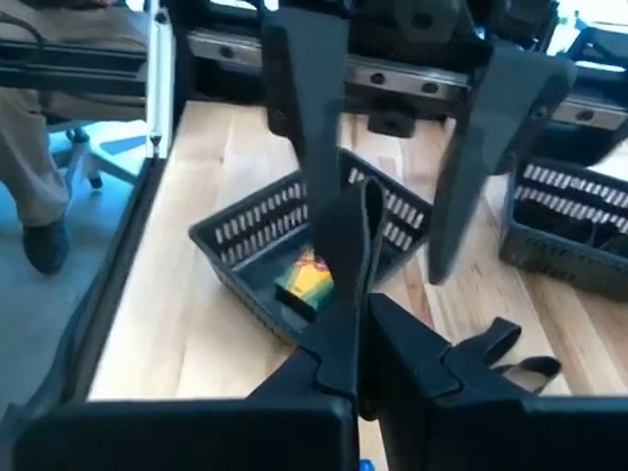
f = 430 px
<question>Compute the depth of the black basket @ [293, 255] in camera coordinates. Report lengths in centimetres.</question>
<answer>34.6 cm</answer>
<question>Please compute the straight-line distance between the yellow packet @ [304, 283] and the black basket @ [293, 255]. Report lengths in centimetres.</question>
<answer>4.1 cm</answer>
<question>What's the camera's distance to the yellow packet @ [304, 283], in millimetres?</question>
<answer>310 mm</answer>
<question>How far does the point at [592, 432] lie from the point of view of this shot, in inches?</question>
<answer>1.4 in</answer>
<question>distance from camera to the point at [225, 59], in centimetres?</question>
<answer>16.8 cm</answer>
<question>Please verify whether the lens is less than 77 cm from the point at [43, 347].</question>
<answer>no</answer>
